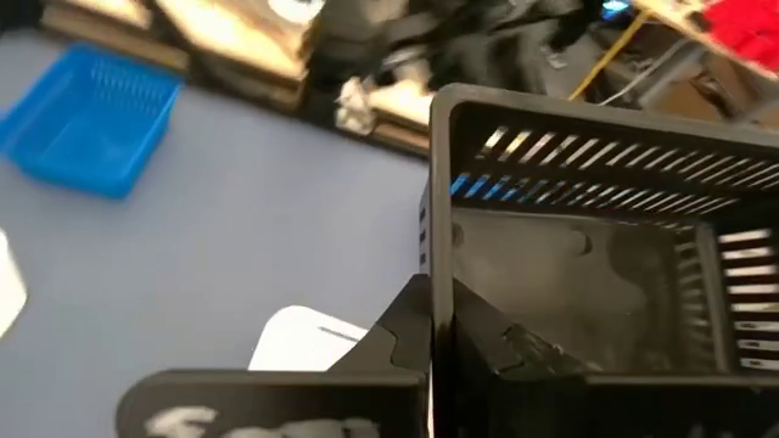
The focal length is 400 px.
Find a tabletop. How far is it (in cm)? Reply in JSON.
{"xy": [244, 231], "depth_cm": 46.6}
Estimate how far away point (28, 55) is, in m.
0.483
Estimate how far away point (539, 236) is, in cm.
17.9
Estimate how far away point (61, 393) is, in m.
0.327
